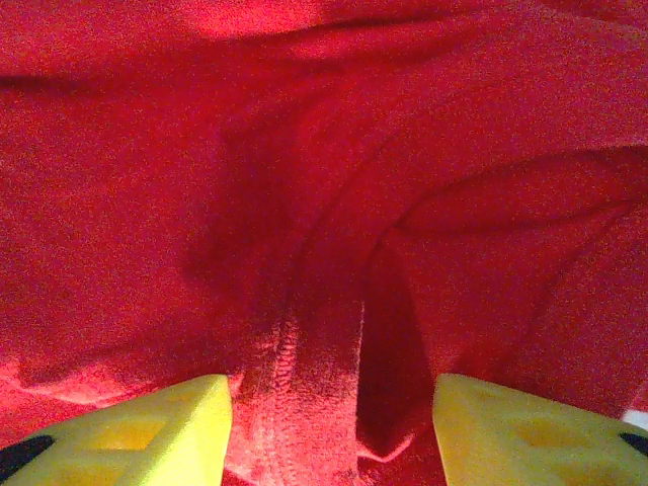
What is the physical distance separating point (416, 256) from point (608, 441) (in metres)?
0.052

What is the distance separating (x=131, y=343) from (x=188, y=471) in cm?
4.5

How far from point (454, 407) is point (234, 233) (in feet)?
0.224

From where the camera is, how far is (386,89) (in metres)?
0.098

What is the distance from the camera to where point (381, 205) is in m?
0.102

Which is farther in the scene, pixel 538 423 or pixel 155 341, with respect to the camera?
pixel 155 341

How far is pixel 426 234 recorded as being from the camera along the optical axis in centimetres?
10.0

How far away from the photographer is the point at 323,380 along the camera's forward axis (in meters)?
0.098

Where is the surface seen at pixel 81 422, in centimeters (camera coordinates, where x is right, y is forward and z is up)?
(-4.3, 6.9, -3.1)

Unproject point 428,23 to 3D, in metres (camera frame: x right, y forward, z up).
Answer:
(0.024, 0.093, 0.053)

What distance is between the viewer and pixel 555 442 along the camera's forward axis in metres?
0.069

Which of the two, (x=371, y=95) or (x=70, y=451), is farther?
(x=371, y=95)

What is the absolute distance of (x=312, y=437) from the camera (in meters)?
0.098

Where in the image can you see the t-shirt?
[305, 152]

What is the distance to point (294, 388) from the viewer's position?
9.6 cm

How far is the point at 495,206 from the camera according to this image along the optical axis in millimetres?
98
